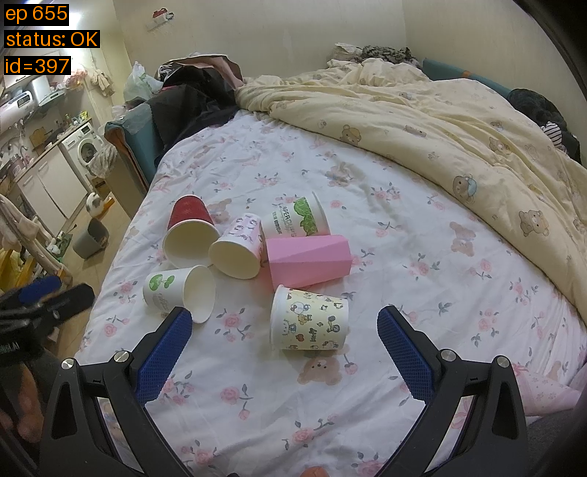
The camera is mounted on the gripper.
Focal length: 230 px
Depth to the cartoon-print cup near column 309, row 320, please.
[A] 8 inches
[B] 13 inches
[A]
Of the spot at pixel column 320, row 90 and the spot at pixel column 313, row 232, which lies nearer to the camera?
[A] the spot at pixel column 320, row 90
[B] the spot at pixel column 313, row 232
[B]
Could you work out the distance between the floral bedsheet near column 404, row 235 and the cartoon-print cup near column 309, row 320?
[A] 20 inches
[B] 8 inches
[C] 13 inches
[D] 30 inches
[B]
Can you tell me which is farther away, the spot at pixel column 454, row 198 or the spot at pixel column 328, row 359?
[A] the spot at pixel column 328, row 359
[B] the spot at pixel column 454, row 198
[B]
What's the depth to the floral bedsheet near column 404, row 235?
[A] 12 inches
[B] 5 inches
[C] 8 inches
[A]
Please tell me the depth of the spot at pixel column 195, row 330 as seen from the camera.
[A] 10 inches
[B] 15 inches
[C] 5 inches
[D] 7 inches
[A]
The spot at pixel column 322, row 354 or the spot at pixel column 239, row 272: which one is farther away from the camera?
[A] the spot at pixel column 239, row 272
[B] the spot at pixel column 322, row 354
[A]
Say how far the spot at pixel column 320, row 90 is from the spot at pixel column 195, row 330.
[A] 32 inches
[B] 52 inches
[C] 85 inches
[A]
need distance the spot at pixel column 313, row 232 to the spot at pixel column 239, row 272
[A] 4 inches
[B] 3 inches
[A]
